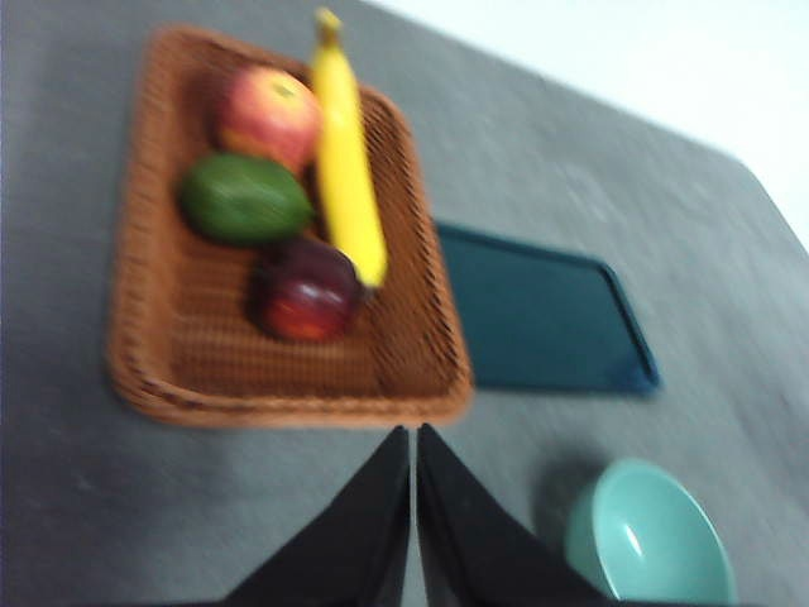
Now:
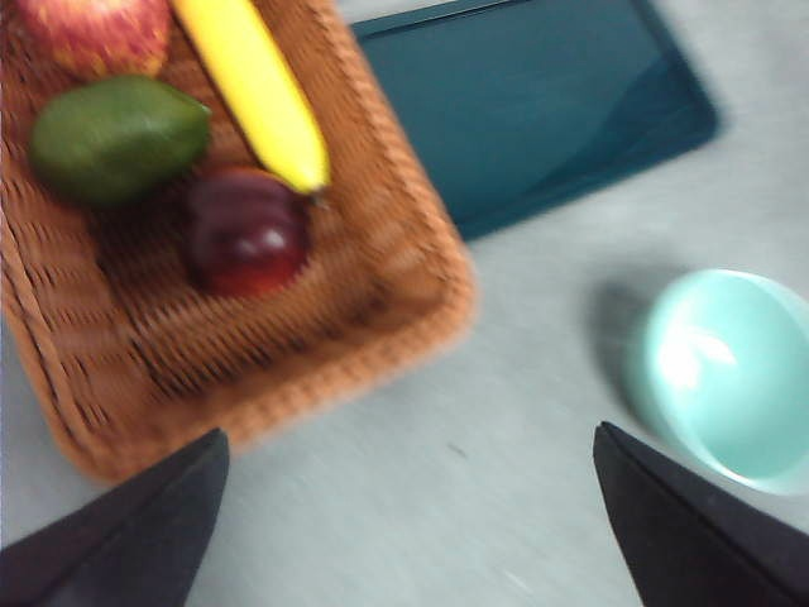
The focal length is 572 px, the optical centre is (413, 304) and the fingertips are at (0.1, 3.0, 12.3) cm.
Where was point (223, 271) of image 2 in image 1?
[288, 301]
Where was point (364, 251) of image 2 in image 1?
[380, 352]
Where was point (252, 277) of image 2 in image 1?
[305, 317]
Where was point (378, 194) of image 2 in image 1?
[412, 308]
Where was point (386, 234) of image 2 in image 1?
[407, 340]
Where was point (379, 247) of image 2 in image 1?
[396, 350]
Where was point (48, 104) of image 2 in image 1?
[214, 155]
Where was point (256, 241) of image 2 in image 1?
[326, 288]
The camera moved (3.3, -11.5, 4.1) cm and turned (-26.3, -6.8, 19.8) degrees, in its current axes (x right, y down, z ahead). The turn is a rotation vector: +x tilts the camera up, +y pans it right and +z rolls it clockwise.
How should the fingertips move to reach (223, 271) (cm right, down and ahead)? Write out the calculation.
Match in image 1: (288, 301)
Lens distortion: small
Corrected for the turn = (288, 301) rotated by (26.3, 6.8, -19.8) degrees = (308, 63)
Shift in y = 63 − 271 = -208 px
Pixels from centre = 63 − 304 = -241 px
Depth = (focal length × move down − pixels from centre × move ahead) ÷ shift = (572 × (-11.5) − (-241) × 4.1) ÷ (-208) = (-6578 − (-988.1)) ÷ (-208) = -5589.9 ÷ (-208) = 26.9 cm
Right of the camera = (x − centre x) × depth ÷ focal length = (223 − 413) × 26.9 ÷ 572 = -8.9 cm
Down from the camera = (y − centre y) × depth ÷ focal length = (271 − 304) × 26.9 ÷ 572 = -1.6 cm
From the fingertips = (right, down, depth) − fingertips = (-8.9, -1.6, 26.9) − (0.1, 3.0, 12.3) = (-9.0, -4.6, 14.6) cm
Would the fingertips close on that exact spot? no
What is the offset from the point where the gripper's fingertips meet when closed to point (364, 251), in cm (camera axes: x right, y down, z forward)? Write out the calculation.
Match in image 1: (380, 352)
Lens distortion: small
Corrected for the turn = (380, 352) rotated by (26.3, 6.8, -19.8) degrees = (419, 81)
Shift in y = 81 − 251 = -170 px
Pixels from centre = 81 − 304 = -223 px
Depth = (focal length × move down − pixels from centre × move ahead) ÷ shift = (572 × (-11.5) − (-223) × 4.1) ÷ (-170) = (-6578 − (-914.3)) ÷ (-170) = -5663.7 ÷ (-170) = 33.3 cm
Right of the camera = (x − centre x) × depth ÷ focal length = (364 − 413) × 33.3 ÷ 572 = -2.9 cm
Down from the camera = (y − centre y) × depth ÷ focal length = (251 − 304) × 33.3 ÷ 572 = -3.1 cm
From the fingertips = (right, down, depth) − fingertips = (-2.9, -3.1, 33.3) − (0.1, 3.0, 12.3) = (-3.0, -6.1, 21.0) cm
Would the fingertips close on that exact spot? no
